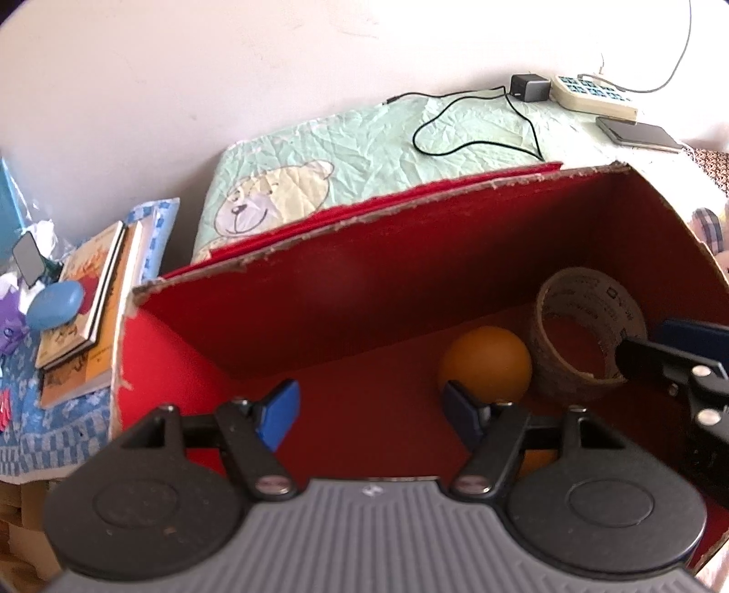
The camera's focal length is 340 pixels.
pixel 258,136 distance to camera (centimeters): 47.9
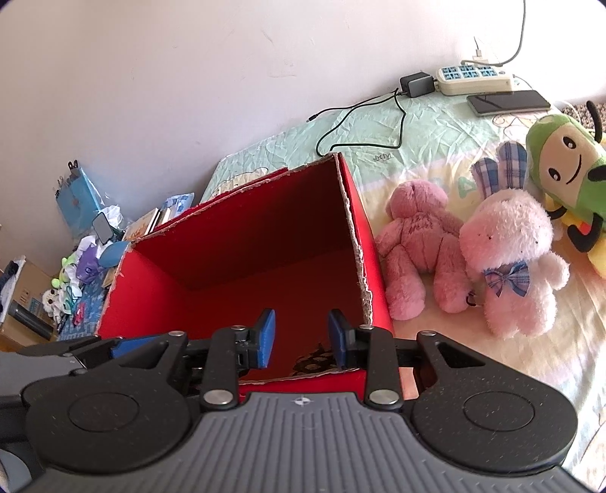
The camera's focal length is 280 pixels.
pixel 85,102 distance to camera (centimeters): 53.8
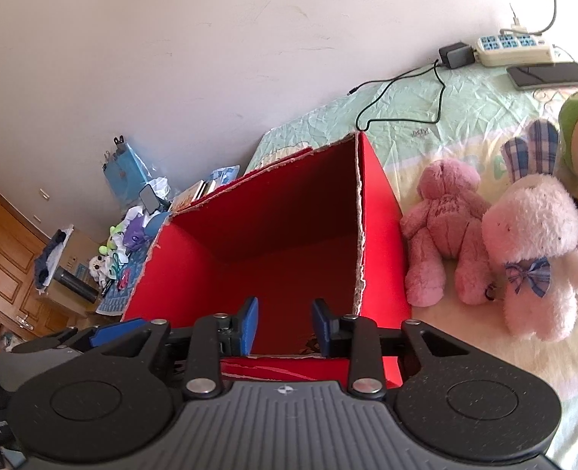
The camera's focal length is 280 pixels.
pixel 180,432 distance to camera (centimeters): 4.0
